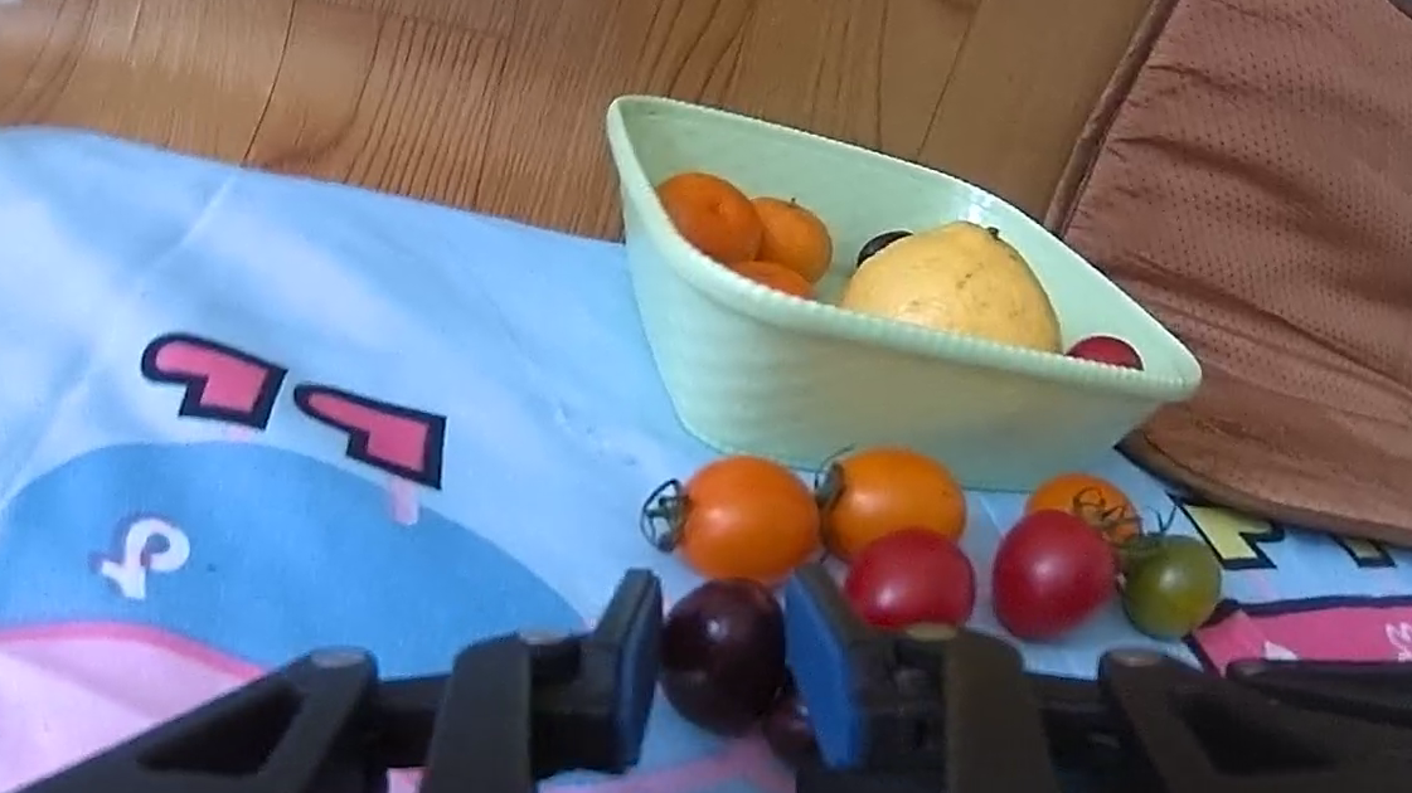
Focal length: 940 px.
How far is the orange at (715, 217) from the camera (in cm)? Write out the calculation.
Real span ≈ 3.5 cm
Edge pixels: (685, 173), (744, 260)
Span in the image = √((744 − 685)² + (260 − 173)²) = 105 px
Distance = focal length × real span ÷ span in the image = 940 × 3.5 ÷ 105 = 31.3 cm
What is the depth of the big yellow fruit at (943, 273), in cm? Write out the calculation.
Real span ≈ 5.0 cm
Edge pixels: (871, 259), (1047, 295)
Span in the image = √((1047 − 871)² + (295 − 259)²) = 180 px
Distance = focal length × real span ÷ span in the image = 940 × 5.0 ÷ 180 = 26.1 cm
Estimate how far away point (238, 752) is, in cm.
7.7
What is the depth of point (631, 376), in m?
0.26
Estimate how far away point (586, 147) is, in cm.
35.1
